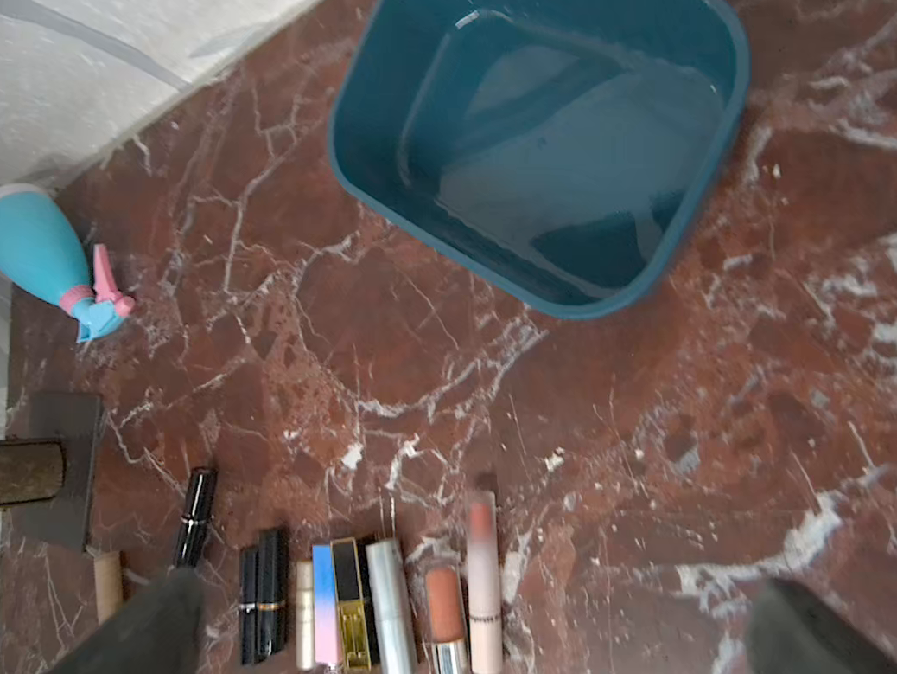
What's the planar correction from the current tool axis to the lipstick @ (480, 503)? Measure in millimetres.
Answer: 5 mm right, 191 mm down.
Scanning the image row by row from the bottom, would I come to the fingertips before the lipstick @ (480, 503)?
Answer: Yes.
